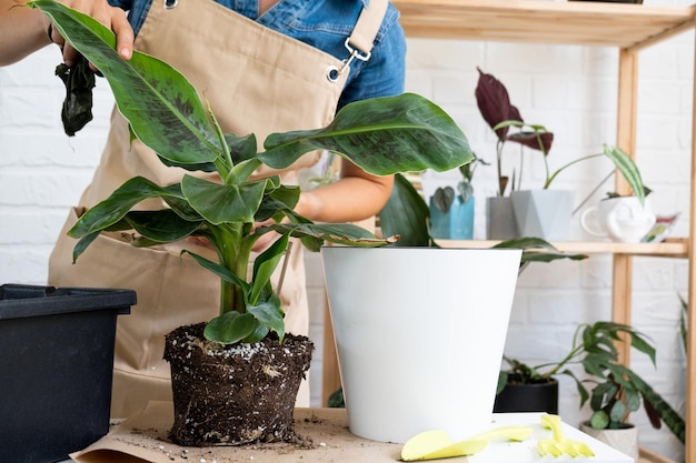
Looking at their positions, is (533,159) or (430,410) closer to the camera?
(430,410)

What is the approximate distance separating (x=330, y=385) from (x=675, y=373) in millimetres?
951

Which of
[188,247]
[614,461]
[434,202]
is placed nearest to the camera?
[614,461]

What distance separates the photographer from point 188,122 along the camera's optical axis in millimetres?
608

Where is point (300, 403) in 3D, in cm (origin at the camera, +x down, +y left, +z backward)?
(26, 7, -121)

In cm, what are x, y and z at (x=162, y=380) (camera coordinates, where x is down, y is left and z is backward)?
(21, 26, -111)

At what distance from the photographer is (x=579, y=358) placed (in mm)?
2143

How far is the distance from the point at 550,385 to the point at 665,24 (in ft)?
2.88

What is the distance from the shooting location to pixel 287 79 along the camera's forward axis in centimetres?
111

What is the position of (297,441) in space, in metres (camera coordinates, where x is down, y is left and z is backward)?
(0.18, 0.04, -0.68)

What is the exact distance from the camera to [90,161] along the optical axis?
1921 millimetres

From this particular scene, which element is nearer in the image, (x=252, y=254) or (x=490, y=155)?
(x=252, y=254)

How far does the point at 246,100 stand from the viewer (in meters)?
1.12

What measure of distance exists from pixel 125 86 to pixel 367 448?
1.15ft

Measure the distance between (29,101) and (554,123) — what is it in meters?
1.32

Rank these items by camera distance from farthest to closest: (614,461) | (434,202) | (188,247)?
(434,202) > (188,247) > (614,461)

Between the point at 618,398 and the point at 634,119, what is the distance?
72cm

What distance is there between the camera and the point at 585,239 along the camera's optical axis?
84.6 inches

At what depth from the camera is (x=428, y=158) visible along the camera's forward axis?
0.61m

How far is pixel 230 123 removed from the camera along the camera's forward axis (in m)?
1.12

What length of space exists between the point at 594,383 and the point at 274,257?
1.70m

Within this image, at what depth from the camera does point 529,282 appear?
6.99 ft

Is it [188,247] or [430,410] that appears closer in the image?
[430,410]
